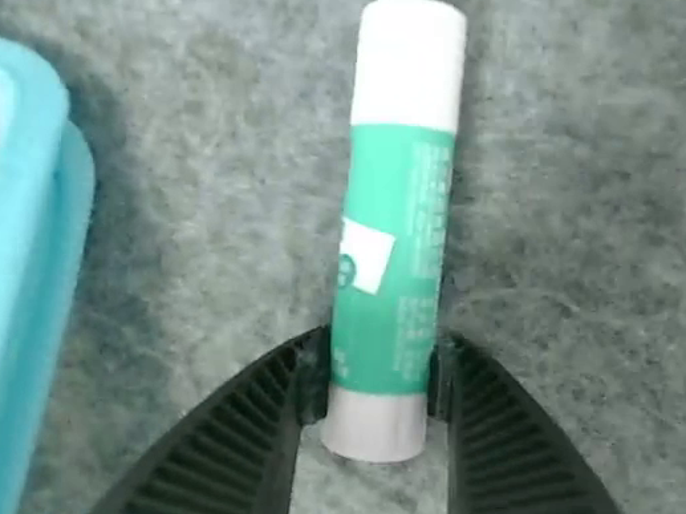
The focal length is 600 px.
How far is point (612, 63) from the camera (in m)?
0.12
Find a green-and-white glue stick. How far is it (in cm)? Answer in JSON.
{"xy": [392, 229], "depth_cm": 10.8}
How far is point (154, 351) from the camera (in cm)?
12.9
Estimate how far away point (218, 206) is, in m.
0.13
